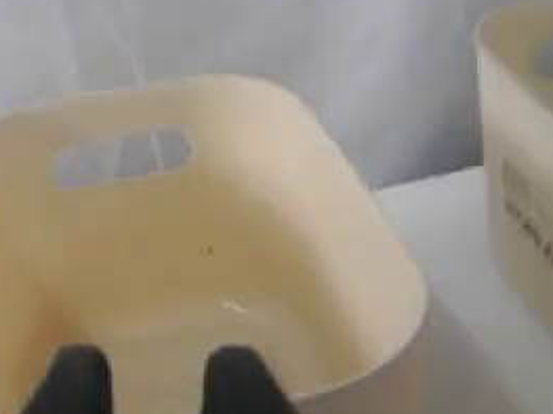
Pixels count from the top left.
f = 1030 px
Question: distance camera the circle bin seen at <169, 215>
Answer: Roughly 57.1 cm

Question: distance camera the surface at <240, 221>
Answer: Roughly 56.8 cm

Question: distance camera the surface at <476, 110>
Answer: Roughly 73.9 cm

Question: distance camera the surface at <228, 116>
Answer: Roughly 53.9 cm

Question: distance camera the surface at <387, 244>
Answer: Roughly 39.0 cm

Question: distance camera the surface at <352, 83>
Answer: Roughly 69.9 cm

